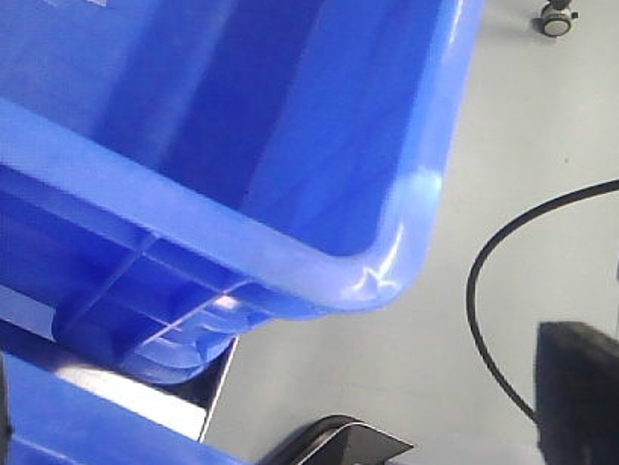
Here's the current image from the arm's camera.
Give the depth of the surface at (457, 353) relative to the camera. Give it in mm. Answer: about 1328 millimeters
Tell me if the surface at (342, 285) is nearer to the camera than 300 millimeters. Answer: yes
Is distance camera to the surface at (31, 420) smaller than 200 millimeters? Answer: yes
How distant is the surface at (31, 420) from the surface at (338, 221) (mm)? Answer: about 113 millimeters
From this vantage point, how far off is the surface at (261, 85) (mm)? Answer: about 393 millimeters
